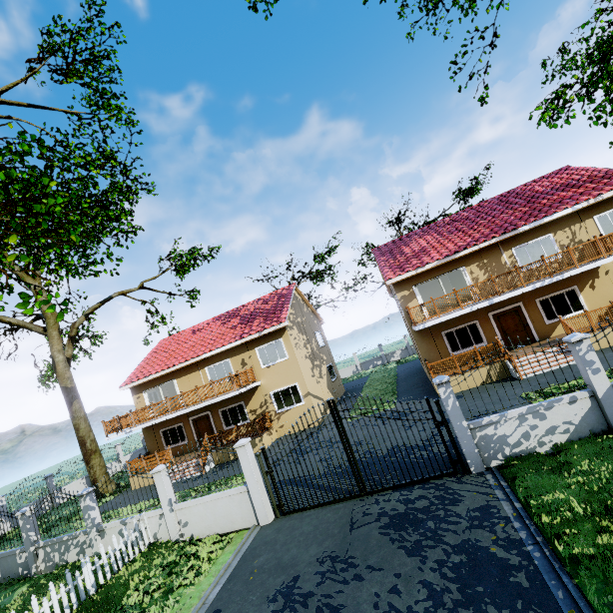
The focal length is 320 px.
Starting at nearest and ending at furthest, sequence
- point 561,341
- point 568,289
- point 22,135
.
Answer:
point 22,135
point 561,341
point 568,289

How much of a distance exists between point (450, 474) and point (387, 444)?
13.2 ft

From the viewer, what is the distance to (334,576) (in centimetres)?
636

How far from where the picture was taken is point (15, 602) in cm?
1007

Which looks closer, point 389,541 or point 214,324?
point 389,541

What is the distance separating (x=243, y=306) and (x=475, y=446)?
2122cm

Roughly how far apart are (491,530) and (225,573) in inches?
250

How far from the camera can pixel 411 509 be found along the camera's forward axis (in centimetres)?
762

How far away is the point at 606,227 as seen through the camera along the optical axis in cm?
1616

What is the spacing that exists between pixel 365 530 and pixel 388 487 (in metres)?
1.77

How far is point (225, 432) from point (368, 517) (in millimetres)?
13351

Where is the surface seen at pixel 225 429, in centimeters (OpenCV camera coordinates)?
(-546, 833, 2145)

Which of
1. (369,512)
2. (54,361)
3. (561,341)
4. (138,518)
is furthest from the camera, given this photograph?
(54,361)

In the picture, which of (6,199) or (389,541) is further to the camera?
(6,199)

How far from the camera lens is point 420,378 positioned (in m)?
22.3

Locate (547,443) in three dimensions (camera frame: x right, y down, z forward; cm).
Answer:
(607, 347, 792)

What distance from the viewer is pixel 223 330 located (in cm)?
2340

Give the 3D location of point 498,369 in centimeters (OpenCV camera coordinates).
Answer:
(938, 312, 1543)

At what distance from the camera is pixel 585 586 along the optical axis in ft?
14.6

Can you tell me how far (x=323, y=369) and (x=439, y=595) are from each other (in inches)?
793

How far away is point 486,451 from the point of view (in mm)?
8280

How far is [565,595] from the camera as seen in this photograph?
4.39 metres

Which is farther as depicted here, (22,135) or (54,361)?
(54,361)
